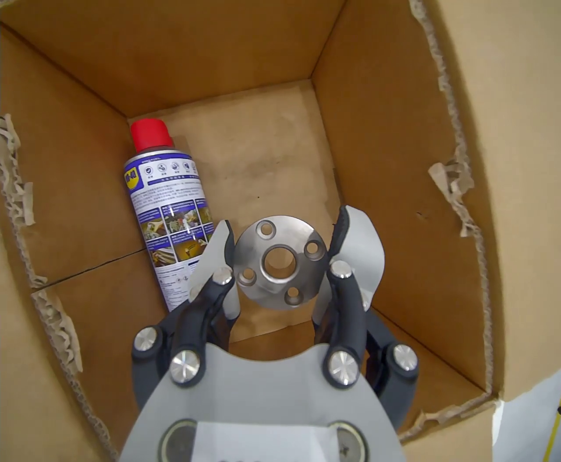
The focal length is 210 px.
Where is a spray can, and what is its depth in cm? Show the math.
Location: (162, 180)
Endpoints: (138, 221), (205, 199)
Size in pixels = sqrt((205 - 138)**2 + (221 - 199)**2) = 71 px
Real size ~ 6.0 cm
Distance from the camera = focal length * real size / size in pixels = 210 * 6.0 / 71 = 17.7 cm
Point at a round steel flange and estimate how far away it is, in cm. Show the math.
Location: (292, 286)
Endpoints: (280, 215), (280, 309)
Size in pixels = 309 - 215 = 94 px
Real size ~ 5.3 cm
Distance from the camera = focal length * real size / size in pixels = 210 * 5.3 / 94 = 11.8 cm
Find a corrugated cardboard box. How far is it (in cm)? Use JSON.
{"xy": [365, 127], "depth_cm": 17.4}
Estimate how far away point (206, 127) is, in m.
0.235
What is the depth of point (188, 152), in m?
0.235
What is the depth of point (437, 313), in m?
0.152
